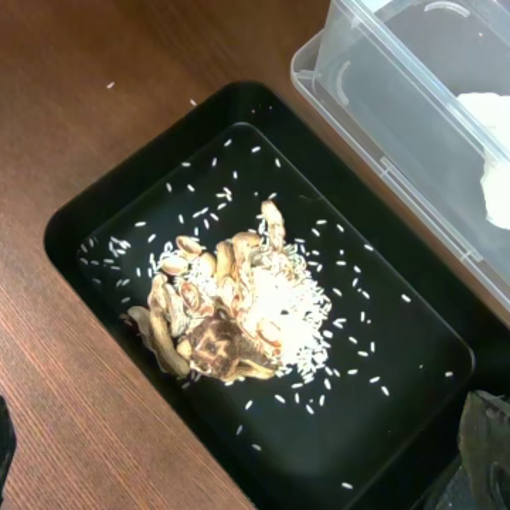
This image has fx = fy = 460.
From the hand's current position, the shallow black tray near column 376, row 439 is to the right.
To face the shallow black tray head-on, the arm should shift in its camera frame down.
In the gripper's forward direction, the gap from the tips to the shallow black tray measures 149 mm.
